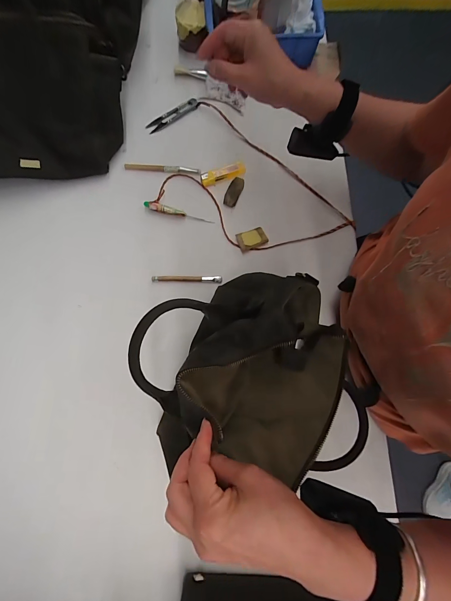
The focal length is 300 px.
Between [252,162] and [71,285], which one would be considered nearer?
[71,285]

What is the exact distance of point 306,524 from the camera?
217 millimetres

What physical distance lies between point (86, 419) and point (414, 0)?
7.369 ft

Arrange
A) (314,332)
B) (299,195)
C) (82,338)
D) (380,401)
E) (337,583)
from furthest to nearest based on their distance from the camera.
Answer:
1. (299,195)
2. (82,338)
3. (380,401)
4. (314,332)
5. (337,583)

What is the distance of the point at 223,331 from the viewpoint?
1.114ft

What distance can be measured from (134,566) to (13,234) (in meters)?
0.518

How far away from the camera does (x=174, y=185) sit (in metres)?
0.497

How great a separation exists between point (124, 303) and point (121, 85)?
34.9cm

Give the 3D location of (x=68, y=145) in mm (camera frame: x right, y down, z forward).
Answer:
(-244, -240, 459)

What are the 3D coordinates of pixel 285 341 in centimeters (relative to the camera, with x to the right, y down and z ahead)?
(6.5, 4.4, 31.8)

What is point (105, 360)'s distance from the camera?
0.457 meters

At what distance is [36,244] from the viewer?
478mm

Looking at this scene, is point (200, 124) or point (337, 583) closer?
point (337, 583)

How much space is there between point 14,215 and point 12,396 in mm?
285

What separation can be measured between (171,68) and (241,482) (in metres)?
0.654

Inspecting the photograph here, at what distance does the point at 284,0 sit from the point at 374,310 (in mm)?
572

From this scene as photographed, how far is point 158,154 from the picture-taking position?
0.510 metres

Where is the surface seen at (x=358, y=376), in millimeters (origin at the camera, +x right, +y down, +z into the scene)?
(186, 106, 412)

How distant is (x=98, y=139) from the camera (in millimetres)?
468

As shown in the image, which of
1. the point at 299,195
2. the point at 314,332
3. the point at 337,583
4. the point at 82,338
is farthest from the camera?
the point at 299,195

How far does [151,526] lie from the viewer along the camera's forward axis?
0.405 metres

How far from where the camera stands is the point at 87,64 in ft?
1.368

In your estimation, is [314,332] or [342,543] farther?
[314,332]
